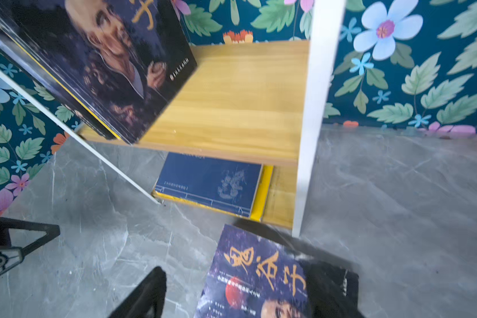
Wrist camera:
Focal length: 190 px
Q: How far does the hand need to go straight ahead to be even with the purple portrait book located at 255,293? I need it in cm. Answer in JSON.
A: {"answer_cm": 11.3}
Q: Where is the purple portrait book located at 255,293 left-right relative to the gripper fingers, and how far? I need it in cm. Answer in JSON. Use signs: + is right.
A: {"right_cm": 3.5}
